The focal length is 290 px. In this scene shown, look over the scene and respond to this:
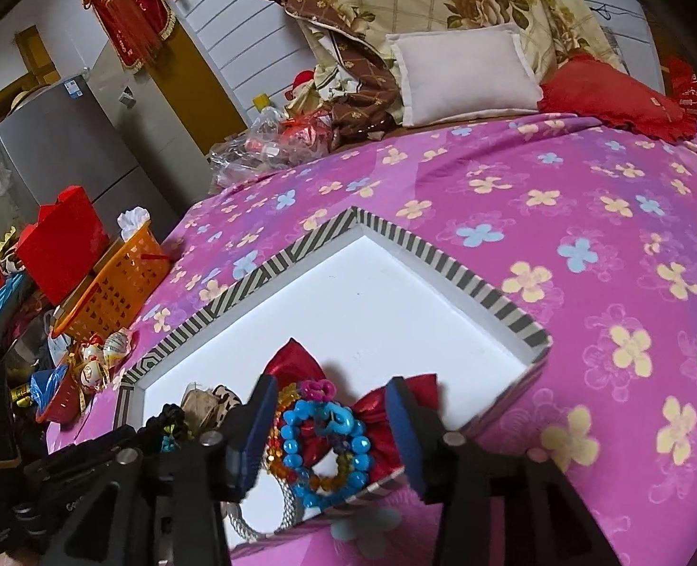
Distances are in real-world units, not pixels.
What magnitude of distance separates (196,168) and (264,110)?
28.44 inches

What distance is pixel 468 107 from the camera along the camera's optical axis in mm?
608

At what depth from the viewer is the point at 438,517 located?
10.4 centimetres

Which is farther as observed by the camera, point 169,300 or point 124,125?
point 124,125

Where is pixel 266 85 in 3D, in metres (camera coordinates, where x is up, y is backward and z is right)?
(0.821, -0.957, -0.316)

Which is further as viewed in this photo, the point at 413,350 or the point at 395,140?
the point at 395,140

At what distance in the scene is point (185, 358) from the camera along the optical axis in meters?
0.281

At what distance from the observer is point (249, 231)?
18.99 inches

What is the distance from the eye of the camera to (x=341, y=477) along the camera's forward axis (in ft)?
0.419

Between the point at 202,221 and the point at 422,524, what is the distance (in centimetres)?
74.0

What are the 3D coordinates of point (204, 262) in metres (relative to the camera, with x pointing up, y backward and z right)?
(0.042, -0.478, -0.258)

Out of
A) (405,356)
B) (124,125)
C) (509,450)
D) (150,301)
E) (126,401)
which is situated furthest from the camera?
(124,125)

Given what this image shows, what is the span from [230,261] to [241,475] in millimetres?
403

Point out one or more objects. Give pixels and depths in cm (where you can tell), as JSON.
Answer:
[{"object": "bead bracelets", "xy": [325, 451]}, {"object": "tray", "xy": [479, 287], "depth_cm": 15.9}, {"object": "red bow", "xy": [294, 360], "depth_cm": 16.3}]

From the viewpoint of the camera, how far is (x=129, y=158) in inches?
40.87

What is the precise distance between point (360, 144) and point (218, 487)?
0.845 m

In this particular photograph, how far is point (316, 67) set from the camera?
0.791 meters

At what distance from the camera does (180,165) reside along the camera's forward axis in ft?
4.456
